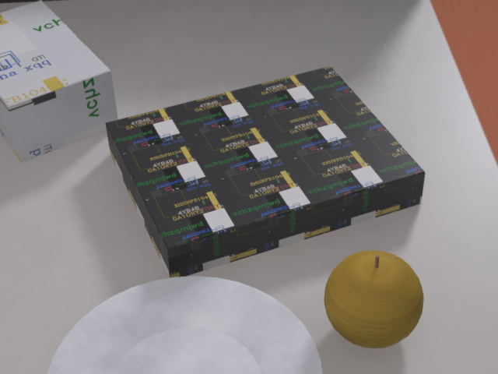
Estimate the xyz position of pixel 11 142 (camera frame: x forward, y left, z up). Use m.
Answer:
(0.823, 0.216, 0.040)

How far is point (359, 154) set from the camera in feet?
2.48

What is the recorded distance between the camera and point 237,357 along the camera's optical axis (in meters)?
0.64

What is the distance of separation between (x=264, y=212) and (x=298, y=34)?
32.8 centimetres

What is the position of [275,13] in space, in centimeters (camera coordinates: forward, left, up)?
(100.9, -3.0, 19.3)

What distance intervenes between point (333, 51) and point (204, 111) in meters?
0.20

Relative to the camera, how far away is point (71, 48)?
2.773 ft

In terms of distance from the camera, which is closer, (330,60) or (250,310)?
(250,310)

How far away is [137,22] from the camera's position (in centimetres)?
100.3

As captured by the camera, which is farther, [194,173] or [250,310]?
[194,173]

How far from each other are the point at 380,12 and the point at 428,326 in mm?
456

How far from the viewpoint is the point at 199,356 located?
638 millimetres

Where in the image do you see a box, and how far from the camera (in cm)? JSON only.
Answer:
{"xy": [260, 169], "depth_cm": 74.5}

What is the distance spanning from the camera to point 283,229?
0.71m

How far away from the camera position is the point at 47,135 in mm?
816

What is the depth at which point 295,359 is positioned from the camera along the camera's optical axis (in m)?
0.62

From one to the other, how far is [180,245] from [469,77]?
2030 mm
